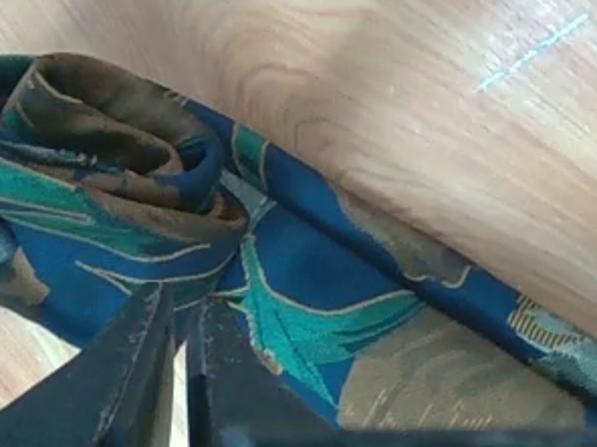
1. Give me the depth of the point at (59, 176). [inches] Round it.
6 inches
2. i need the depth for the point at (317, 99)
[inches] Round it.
7 inches
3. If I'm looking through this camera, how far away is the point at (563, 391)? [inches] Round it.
7 inches
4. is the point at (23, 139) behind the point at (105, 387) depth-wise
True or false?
true
